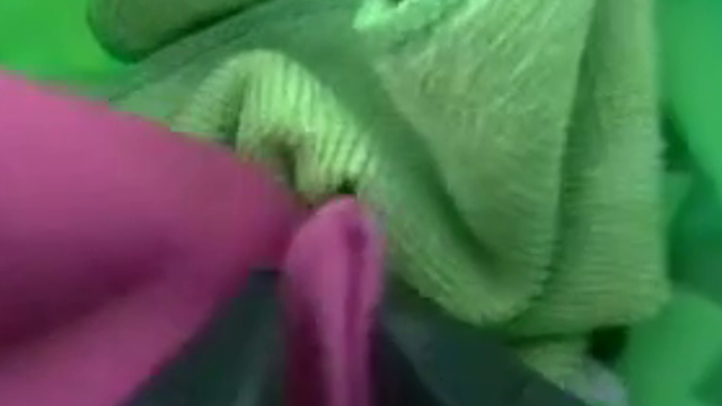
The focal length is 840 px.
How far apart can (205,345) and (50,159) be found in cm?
2.8

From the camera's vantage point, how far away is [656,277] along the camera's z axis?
0.130 m

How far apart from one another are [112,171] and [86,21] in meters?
0.060

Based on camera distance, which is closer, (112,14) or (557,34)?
(557,34)

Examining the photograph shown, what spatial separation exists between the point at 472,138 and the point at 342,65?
2.3 centimetres

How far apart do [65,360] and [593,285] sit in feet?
0.252

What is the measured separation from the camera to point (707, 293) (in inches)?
5.07

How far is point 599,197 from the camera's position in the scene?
123 mm

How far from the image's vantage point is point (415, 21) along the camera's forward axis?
4.17 inches

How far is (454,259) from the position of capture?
123 millimetres

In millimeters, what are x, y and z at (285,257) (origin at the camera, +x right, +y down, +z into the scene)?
(-10, 7, 109)

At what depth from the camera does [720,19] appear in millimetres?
120

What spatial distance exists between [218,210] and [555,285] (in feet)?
0.176

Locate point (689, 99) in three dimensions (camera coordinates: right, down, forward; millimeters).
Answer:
(46, -15, 127)

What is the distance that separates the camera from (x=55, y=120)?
9.2 cm

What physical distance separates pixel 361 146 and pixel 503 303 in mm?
31

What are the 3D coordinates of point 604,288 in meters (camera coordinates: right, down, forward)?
(0.035, 0.012, 0.129)

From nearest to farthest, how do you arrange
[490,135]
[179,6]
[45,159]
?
[45,159] → [490,135] → [179,6]

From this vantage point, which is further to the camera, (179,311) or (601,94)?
(601,94)

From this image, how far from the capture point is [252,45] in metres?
0.133

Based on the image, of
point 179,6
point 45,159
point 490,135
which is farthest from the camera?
point 179,6

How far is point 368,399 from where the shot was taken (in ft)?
0.302

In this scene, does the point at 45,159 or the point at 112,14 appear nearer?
the point at 45,159
